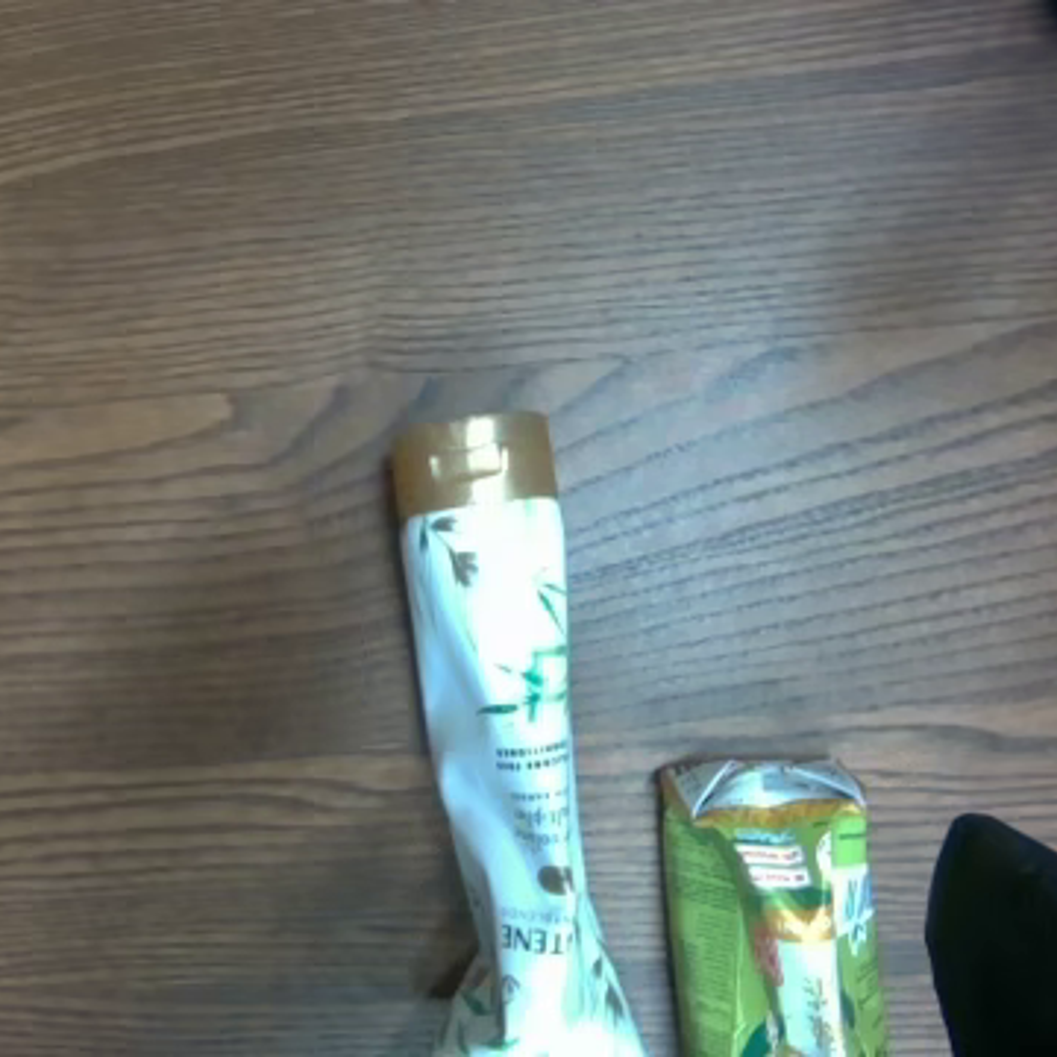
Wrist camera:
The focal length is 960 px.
Q1. Camera distance of the gold cap in centimetres? No need to be exact. Just the number.
A1. 27

Q2. Guess how far the tube located at column 541, row 1002 is from the lens. [centimetres] No need to be exact. Just the number.
A2. 25

Q3. how big is the gold cap lengthwise
[centimetres] No need to be exact. Just the number.
A3. 4

Q4. I'd like to know the distance between the tube located at column 541, row 1002 and the gold cap located at column 477, row 459. [centimetres] No need to be exact. Just the number.
A4. 15

